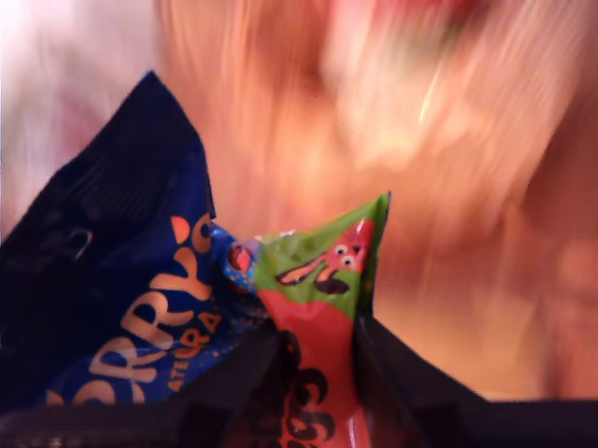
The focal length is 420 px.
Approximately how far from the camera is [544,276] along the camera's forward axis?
9.94 inches

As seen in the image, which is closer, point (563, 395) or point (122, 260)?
point (122, 260)

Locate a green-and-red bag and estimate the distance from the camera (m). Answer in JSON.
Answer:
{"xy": [322, 281], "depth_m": 0.115}

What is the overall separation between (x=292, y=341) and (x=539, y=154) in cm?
24.5

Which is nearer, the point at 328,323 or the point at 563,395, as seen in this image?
the point at 328,323

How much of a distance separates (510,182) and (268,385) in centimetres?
24.4

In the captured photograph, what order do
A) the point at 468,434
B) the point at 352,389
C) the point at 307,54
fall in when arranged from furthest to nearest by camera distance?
1. the point at 307,54
2. the point at 352,389
3. the point at 468,434

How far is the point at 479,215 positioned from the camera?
28.5 centimetres

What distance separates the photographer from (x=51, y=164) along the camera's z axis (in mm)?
444

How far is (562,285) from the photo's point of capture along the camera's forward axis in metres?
0.246

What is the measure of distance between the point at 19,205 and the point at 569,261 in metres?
0.468

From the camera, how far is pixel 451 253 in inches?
11.21

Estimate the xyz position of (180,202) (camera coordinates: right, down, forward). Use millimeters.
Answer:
(-37, -8, 124)

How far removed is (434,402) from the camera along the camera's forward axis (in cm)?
7.7

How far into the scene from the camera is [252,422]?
8.8 centimetres

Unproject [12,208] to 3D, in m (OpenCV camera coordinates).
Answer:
(-0.285, -0.020, 0.414)

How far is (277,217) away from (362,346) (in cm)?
27.3

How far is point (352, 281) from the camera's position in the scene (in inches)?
4.52
